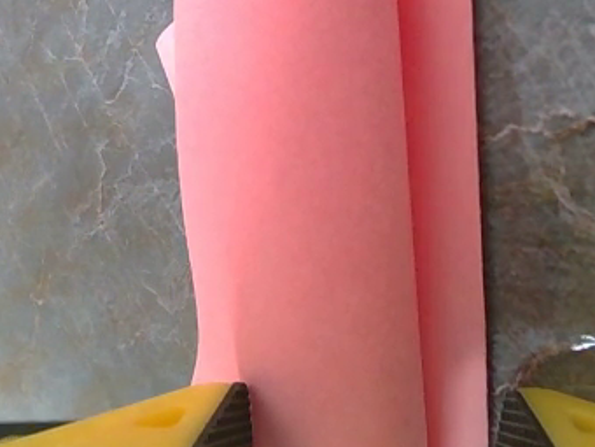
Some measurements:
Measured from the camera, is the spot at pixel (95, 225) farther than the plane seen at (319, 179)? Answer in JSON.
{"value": true}
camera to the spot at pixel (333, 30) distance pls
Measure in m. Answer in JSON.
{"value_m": 0.076}
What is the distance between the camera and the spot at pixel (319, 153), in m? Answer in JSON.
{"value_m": 0.080}
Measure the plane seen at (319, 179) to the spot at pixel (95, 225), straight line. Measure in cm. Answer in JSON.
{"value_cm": 11.6}
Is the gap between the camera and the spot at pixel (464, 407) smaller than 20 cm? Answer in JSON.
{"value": true}
